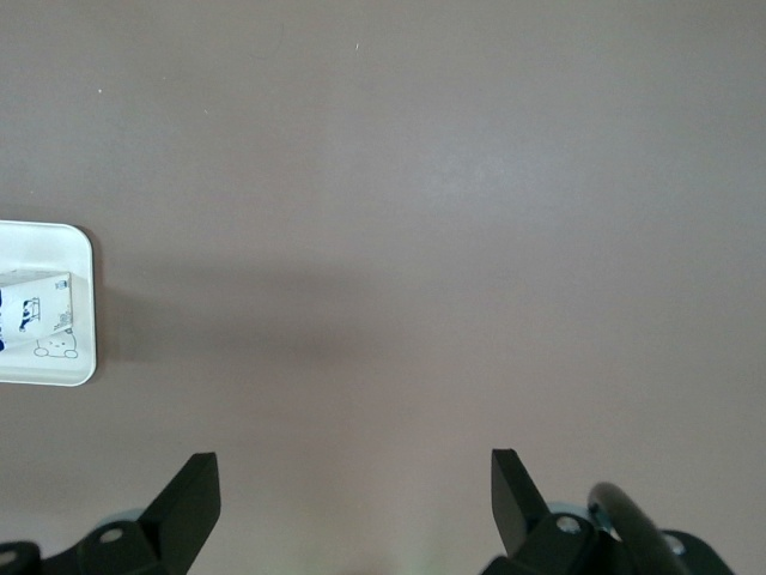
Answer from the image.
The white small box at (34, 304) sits 55.0 centimeters from the camera.
